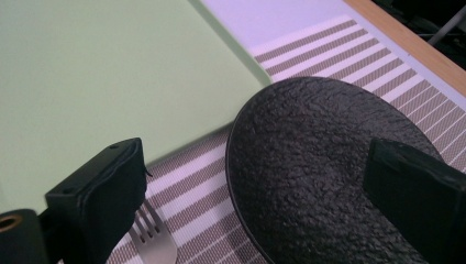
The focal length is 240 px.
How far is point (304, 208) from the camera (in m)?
0.197
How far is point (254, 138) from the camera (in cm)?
21.6
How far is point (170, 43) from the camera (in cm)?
28.3
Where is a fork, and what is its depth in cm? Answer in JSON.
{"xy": [153, 239], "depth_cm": 17.6}
